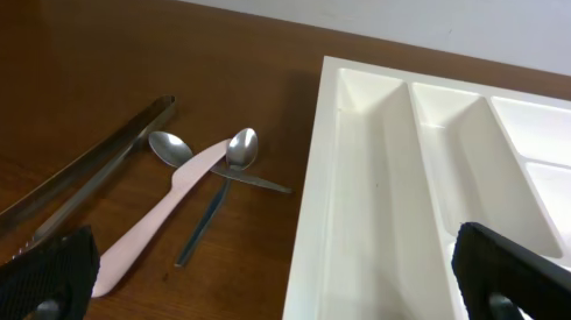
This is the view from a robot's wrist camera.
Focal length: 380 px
**When listing objects in order starting from the image's left edge, does the pink knife at <118, 257> come after or before the gripper?**
Before.

**If a zoomed-in crop is centered on the spoon at <245, 144> and I want it on the pink knife at <118, 257> instead, which way do I slide the crop, right or left?**
Left.

**Would a line sliding down from the top of the photo reach the pink knife at <118, 257> before the spoon at <245, 144>?**
No.

